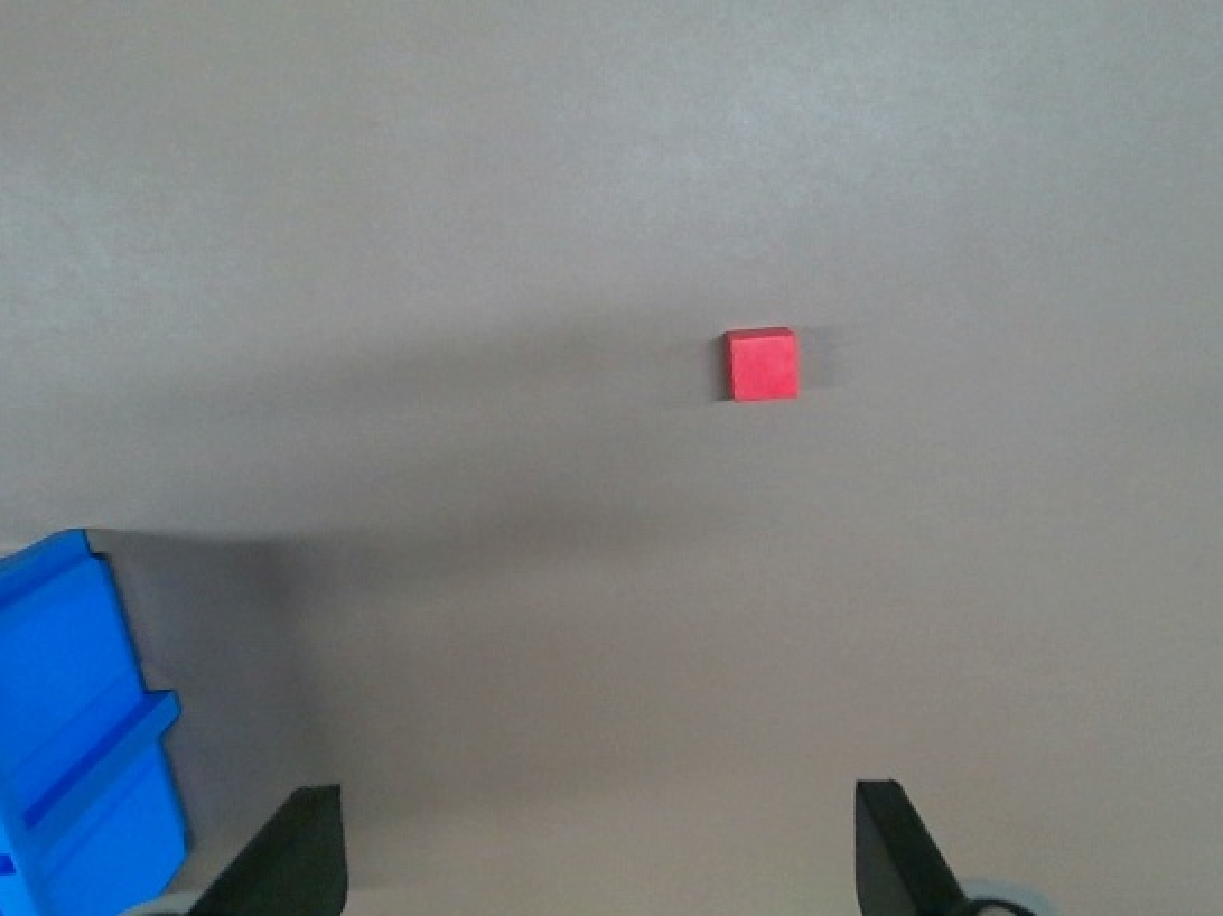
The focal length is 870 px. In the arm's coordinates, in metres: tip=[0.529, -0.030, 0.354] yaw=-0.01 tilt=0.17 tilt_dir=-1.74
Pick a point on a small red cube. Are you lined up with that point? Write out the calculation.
Small red cube: at (758, 363)
Going straight down, the gripper lands at: (650, 414)
Gap right in the image ≈ 0.060 m
Gap up in the image ≈ 0.034 m
Image right, in the arm's axes = (cos(yaw), sin(yaw)) = (cos(-0.01), sin(-0.01)) = (1.000, -0.010)
Image up, in the arm's axes = (-sin(yaw), cos(yaw)) = (0.010, 1.000)
Move = gap right * image right + gap up * image up = 0.060 * (1.000, -0.010) + 0.034 * (0.010, 1.000) = (0.060, 0.033) m
Target = tip + move = (0.529, -0.030) + (0.060, 0.033) = (0.589, 0.003) m
Distance to move = sqrt(0.060^2 + 0.033^2) = 0.068 m
Lined up (within 0.02 m)? 0.068 >= 0.02, so no
